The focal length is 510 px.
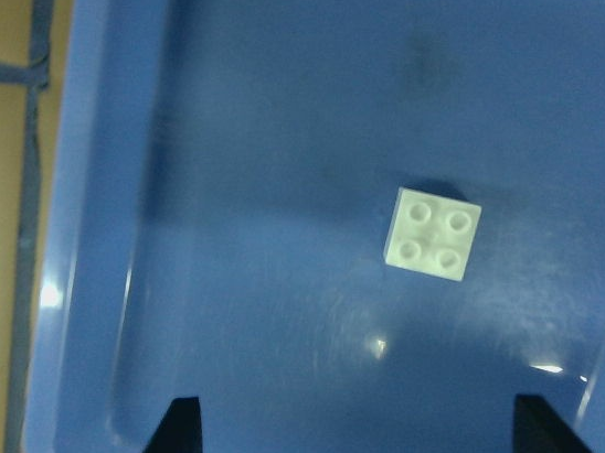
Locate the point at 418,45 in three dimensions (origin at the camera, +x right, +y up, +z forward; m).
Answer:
(0.055, 0.086, 0.238)

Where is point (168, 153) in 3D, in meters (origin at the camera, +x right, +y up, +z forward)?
(-0.066, 0.036, 0.253)

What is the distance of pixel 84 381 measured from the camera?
0.826ft

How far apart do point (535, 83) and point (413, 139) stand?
2.44 inches

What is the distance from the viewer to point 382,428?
27.0 cm

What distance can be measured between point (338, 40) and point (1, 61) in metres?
0.17

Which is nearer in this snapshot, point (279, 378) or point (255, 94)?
point (255, 94)

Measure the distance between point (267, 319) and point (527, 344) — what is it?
13.2cm

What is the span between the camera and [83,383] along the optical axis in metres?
0.25

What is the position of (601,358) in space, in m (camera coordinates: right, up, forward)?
(0.143, -0.063, 0.239)

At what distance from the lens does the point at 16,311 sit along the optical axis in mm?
286

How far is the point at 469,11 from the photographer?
0.764 ft

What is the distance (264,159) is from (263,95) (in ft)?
0.10

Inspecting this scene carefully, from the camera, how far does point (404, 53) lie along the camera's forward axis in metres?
0.24

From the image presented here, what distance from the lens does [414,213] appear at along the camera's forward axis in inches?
9.12

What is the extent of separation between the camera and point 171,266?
10.58 inches

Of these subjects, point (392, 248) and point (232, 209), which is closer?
point (392, 248)

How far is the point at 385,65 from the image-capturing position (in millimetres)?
241

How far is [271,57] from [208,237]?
95 mm

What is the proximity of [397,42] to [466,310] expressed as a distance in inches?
5.35
